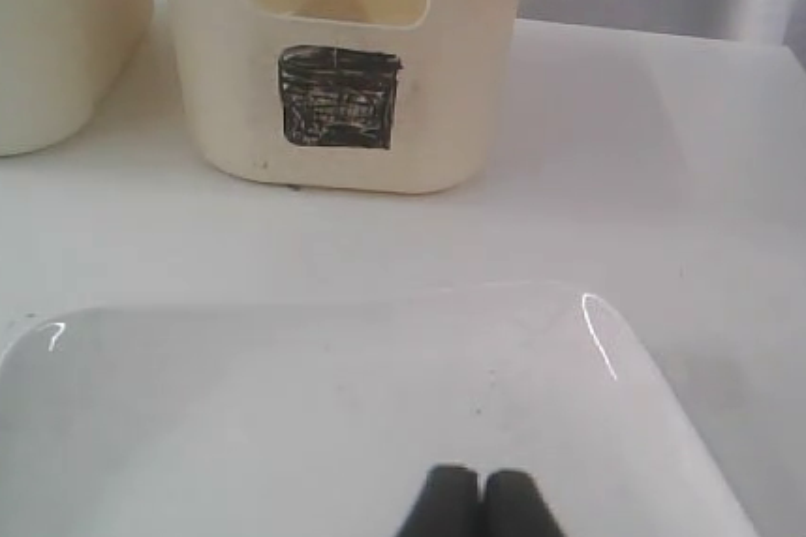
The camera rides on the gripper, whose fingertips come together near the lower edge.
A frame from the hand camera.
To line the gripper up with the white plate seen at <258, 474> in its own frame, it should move 0.078 m left and 0.109 m down.
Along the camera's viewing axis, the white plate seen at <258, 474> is 0.337 m out.
